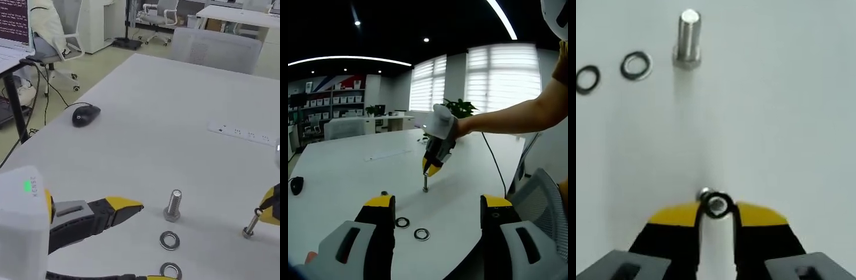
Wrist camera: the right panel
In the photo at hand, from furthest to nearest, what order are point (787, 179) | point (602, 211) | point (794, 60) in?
point (794, 60) → point (787, 179) → point (602, 211)

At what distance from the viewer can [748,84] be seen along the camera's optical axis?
22.0cm

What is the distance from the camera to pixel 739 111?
0.212 meters

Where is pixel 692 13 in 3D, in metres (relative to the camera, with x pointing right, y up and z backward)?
(-0.019, 0.104, -0.151)

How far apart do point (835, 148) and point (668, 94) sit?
7.85 inches

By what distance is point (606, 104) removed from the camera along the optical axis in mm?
190

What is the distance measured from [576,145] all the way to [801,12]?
34.9 cm

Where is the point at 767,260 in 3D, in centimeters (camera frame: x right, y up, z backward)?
(1.8, -4.4, -6.6)

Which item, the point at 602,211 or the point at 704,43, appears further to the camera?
the point at 704,43

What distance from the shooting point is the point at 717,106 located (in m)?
0.209

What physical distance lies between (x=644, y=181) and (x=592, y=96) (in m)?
0.102

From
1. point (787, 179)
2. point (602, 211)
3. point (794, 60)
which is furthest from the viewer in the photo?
point (794, 60)

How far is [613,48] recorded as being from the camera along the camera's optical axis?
202 mm

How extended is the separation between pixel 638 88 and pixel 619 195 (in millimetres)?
107

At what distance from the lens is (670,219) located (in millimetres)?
87

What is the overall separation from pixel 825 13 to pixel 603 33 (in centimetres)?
34.2

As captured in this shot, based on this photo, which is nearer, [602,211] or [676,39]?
[602,211]

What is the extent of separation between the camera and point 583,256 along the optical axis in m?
0.157

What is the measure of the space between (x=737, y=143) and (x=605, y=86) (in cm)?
14.9

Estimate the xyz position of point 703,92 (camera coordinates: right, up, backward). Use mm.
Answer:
(-13, 48, -209)

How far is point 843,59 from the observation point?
25.7 centimetres

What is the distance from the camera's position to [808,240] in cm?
19.7
